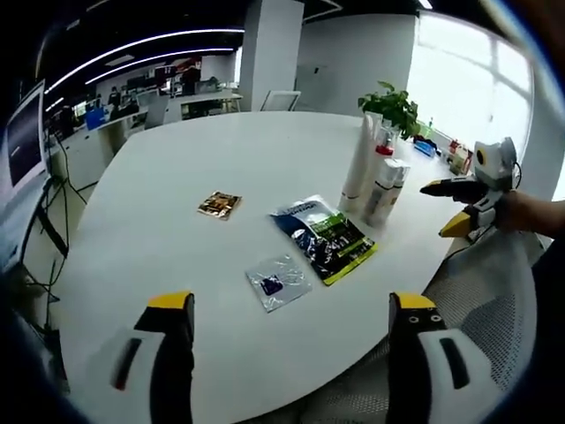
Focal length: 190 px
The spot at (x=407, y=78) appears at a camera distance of 157.6 cm.
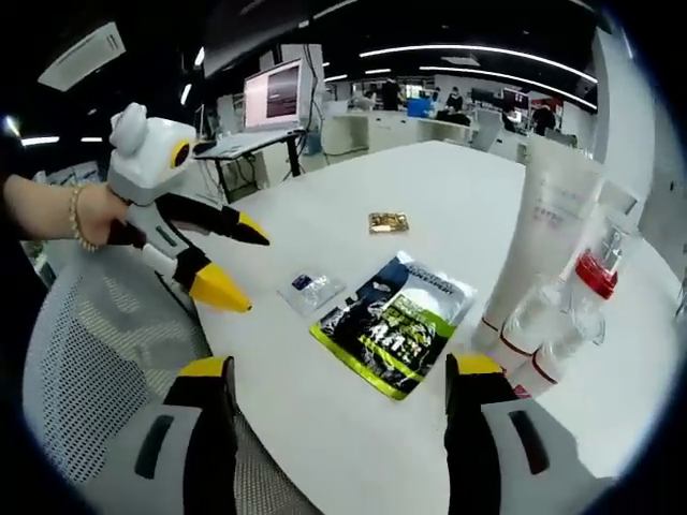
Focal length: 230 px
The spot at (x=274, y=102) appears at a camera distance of 61.4 cm.
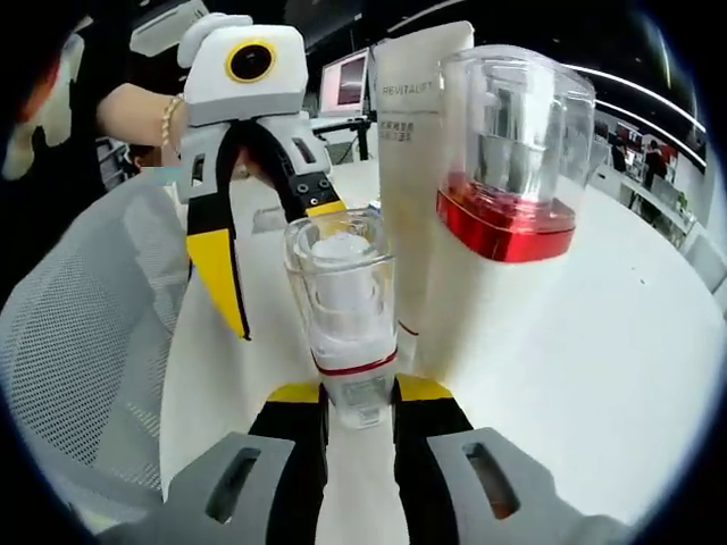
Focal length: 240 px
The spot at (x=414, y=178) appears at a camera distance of 9.2 cm.
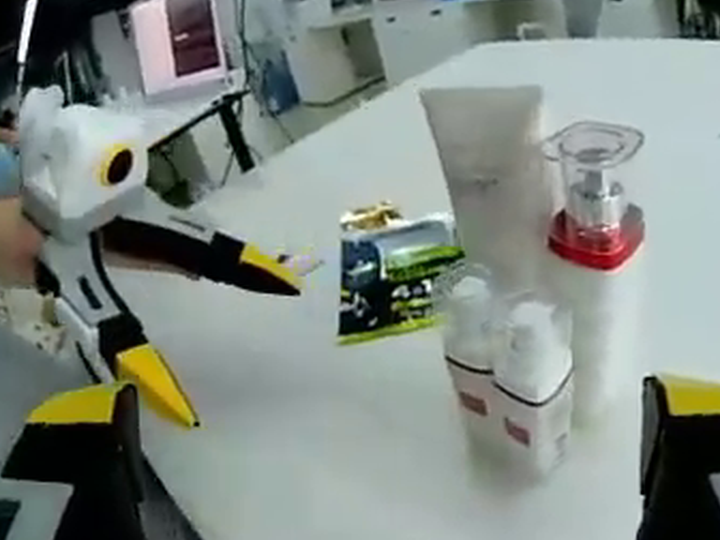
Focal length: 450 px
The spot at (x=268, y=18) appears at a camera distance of 357.3 cm.
